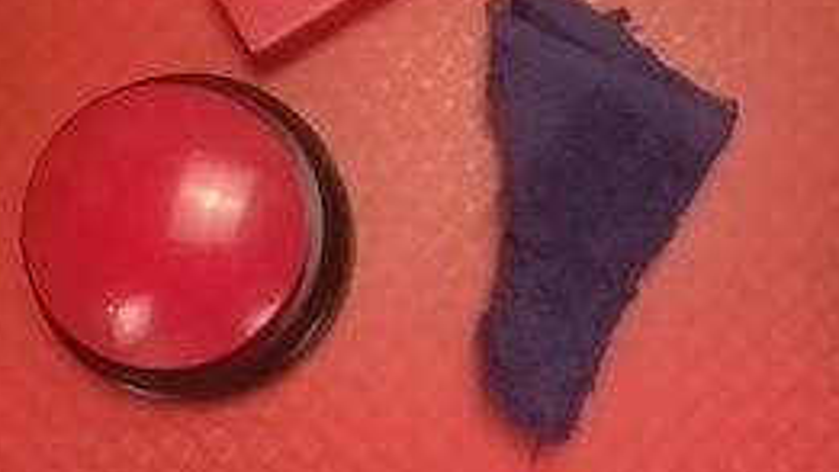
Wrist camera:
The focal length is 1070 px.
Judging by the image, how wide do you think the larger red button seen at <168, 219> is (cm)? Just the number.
7
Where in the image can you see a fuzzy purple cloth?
<583, 200>
